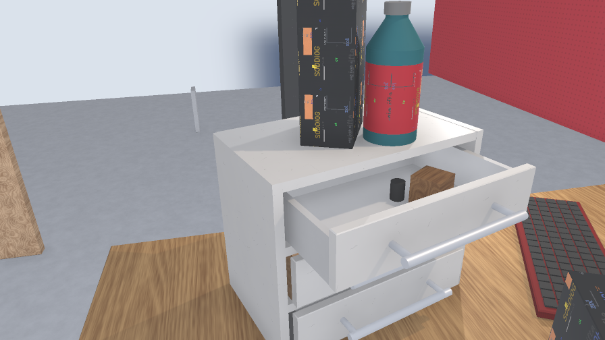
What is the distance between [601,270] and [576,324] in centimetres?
40.5

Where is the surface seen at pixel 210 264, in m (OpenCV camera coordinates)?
(-0.156, 0.160, 0.738)

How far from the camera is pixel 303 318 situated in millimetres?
516

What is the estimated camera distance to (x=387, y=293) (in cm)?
58.0

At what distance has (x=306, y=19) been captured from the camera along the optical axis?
474mm

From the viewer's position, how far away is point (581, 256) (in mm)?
709

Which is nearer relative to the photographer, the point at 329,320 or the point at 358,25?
the point at 358,25

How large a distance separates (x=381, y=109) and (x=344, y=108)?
0.04m

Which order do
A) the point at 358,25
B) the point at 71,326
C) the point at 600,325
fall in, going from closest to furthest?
the point at 600,325, the point at 358,25, the point at 71,326

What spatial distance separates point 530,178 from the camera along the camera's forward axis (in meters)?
0.50

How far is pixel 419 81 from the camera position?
1.676 ft

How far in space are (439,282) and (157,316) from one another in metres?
0.41

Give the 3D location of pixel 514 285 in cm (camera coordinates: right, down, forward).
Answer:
(32.7, 17.8, 67.2)

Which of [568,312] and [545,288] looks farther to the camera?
[545,288]

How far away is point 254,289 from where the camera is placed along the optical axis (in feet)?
1.89

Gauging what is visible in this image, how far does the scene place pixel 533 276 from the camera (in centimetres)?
67.0

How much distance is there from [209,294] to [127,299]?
12.3 cm
